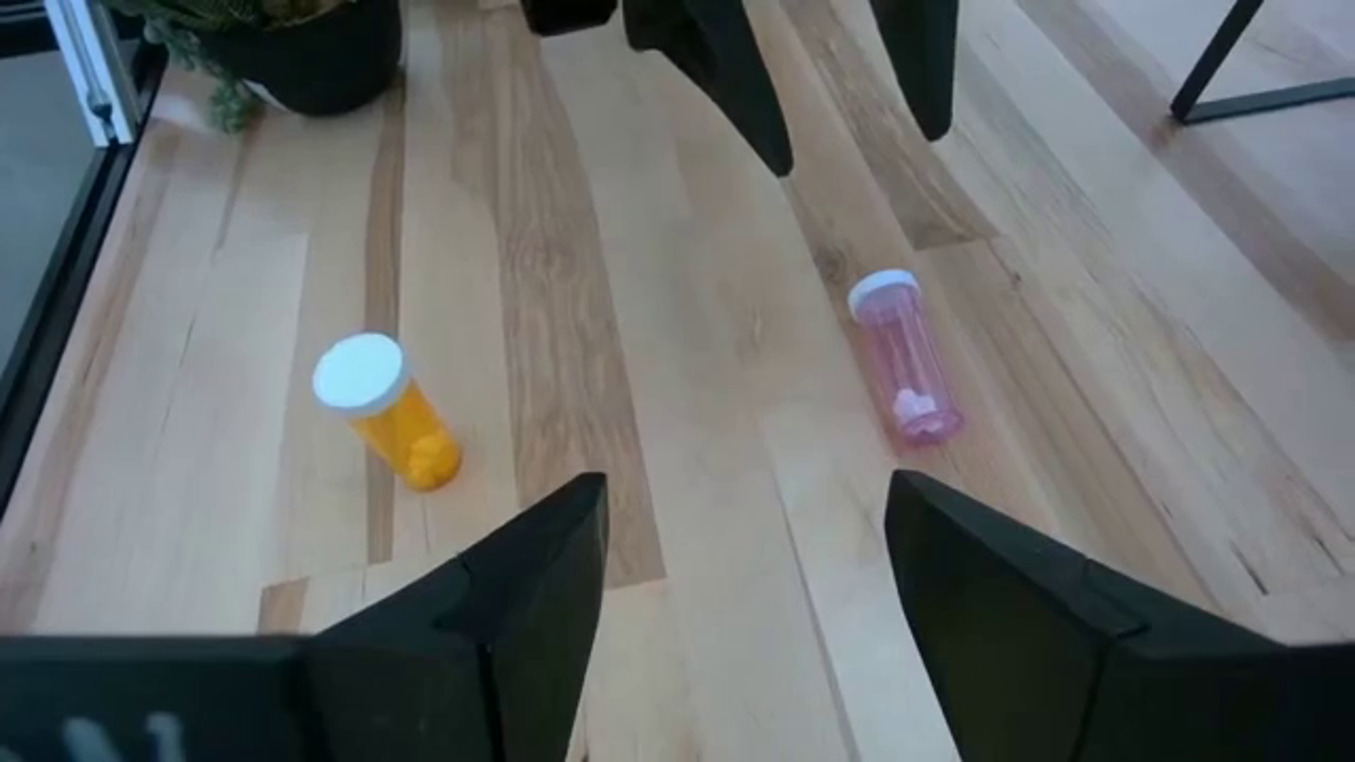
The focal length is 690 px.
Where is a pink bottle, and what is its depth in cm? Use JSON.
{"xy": [911, 388], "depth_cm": 25.4}
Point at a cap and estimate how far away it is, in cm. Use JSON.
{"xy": [360, 379], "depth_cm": 19.8}
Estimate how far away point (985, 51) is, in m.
0.374
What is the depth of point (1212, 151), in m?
0.322
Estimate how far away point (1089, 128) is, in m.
0.334
